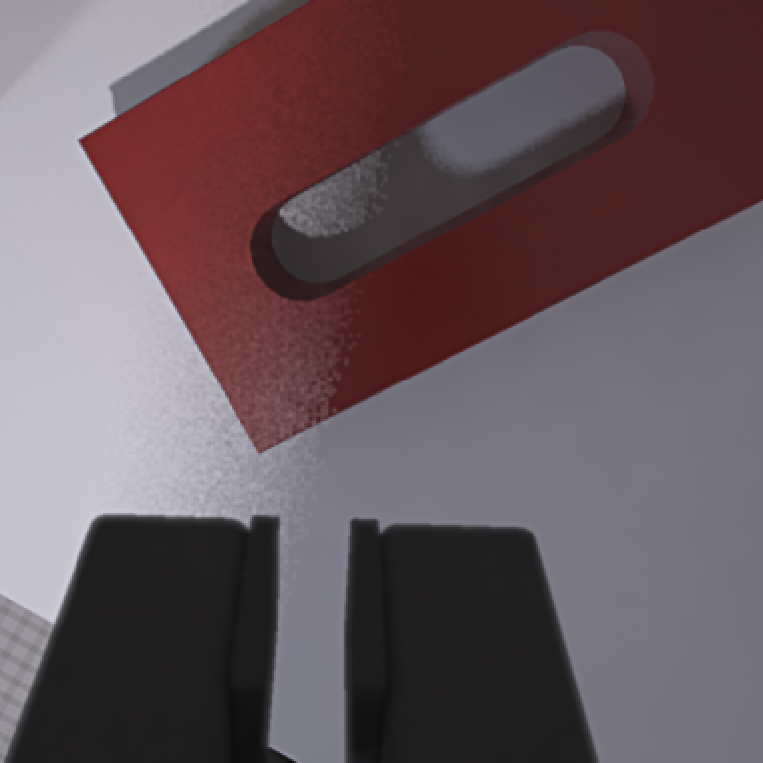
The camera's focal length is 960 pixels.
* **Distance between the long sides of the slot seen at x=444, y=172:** 2.6 centimeters
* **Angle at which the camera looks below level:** 76°
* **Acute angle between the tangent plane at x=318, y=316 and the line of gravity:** 90°
